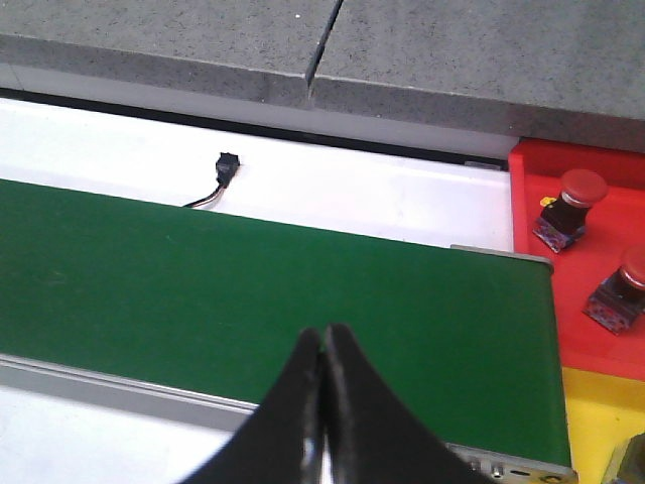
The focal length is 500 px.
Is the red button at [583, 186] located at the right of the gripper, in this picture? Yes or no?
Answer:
yes
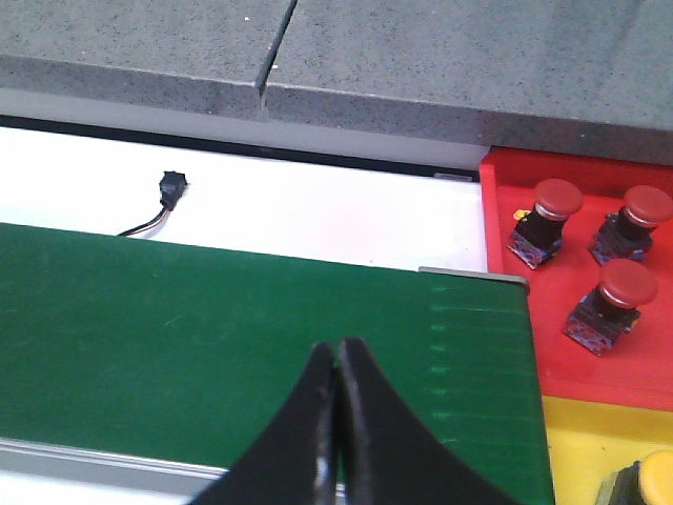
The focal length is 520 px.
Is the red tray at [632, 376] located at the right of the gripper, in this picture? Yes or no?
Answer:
yes
